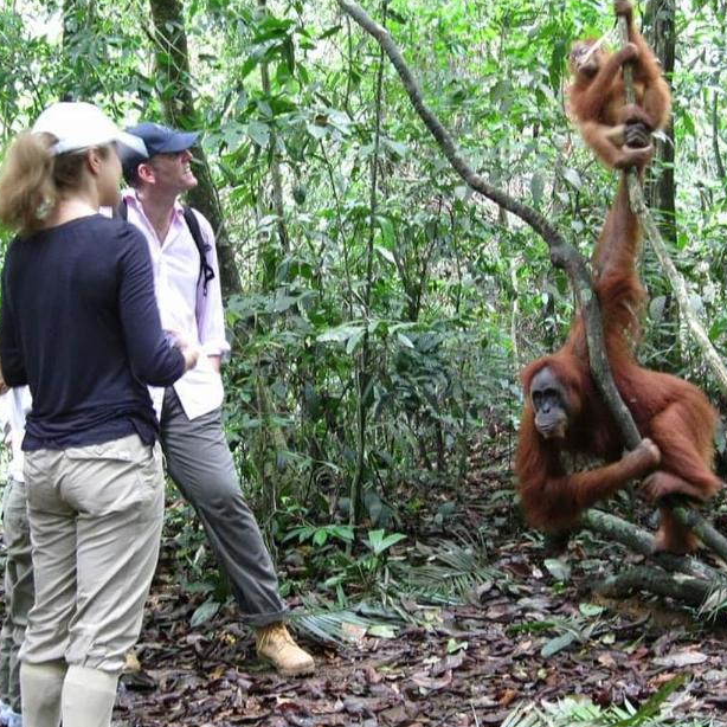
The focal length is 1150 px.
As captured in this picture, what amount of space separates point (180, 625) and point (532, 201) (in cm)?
293

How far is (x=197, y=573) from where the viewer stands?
5.45 metres

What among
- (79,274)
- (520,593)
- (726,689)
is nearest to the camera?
(79,274)

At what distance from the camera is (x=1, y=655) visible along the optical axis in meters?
3.78

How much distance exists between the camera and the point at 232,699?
4.16m

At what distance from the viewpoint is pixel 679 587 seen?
449 centimetres

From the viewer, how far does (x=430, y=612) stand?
16.0ft

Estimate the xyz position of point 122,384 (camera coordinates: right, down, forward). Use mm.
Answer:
(-648, 56, 3075)

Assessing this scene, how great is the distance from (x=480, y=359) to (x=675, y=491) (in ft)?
5.57

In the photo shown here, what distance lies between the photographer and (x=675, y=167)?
6.86 meters

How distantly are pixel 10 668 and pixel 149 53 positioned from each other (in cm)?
438

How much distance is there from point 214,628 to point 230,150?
2.36m

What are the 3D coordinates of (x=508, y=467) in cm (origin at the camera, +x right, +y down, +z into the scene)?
(85, 61, 675)

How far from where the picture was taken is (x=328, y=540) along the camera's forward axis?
220 inches

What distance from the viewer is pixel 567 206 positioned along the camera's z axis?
264 inches

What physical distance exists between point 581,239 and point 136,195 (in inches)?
125

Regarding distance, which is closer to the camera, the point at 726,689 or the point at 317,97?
the point at 726,689

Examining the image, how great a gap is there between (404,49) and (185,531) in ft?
10.9

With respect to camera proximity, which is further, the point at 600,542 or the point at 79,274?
the point at 600,542

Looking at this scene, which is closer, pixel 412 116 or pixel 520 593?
pixel 520 593

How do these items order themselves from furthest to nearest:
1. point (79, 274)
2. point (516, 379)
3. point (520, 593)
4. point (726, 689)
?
point (516, 379)
point (520, 593)
point (726, 689)
point (79, 274)

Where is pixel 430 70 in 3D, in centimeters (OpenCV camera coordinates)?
(41, -181, 718)

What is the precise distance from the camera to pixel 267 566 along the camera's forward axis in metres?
4.44
